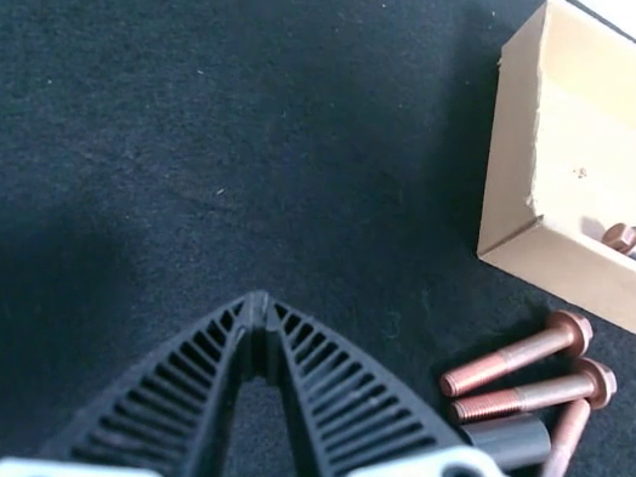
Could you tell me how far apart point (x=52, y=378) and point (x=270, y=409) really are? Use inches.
~2.6 in
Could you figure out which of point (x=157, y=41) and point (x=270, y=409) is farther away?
Point (x=157, y=41)
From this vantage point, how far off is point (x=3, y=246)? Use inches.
~6.7 in
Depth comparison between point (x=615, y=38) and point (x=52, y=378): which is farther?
Point (x=615, y=38)
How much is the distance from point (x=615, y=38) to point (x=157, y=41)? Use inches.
~9.5 in
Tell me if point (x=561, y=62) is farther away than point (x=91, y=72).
Yes
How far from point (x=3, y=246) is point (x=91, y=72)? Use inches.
~3.0 in
